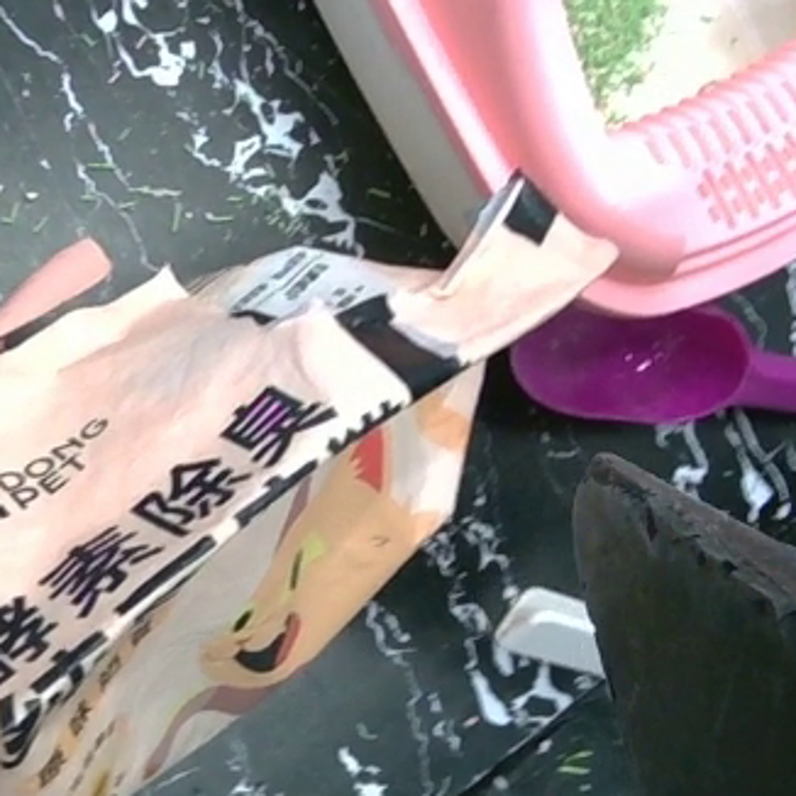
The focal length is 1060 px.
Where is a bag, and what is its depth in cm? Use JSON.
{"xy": [201, 443], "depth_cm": 25.4}
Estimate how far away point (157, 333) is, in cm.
29.5
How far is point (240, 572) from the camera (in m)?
0.264
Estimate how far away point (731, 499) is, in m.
0.503
